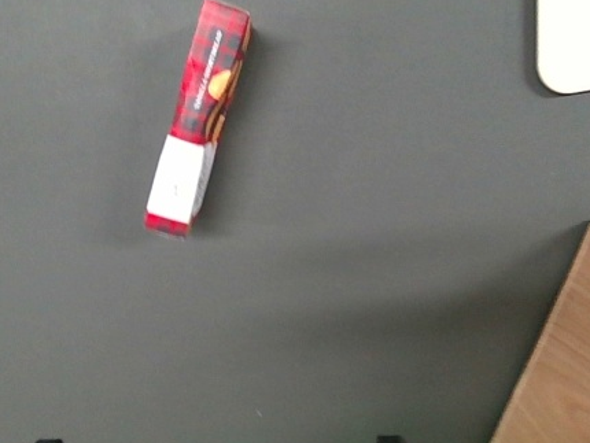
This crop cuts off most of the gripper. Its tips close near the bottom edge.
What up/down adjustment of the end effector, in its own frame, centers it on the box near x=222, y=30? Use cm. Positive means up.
20.7
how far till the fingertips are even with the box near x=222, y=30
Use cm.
33.2
